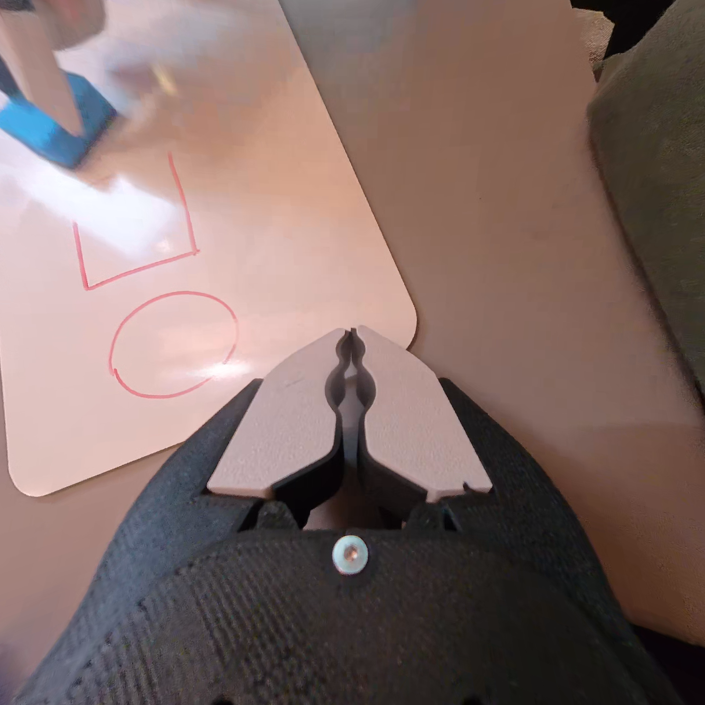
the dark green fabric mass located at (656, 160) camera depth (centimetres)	12.5
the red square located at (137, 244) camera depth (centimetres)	17.5
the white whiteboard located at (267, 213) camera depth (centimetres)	16.8
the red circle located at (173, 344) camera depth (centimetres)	16.1
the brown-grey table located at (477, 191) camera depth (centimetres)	15.4
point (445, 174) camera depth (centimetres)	15.8
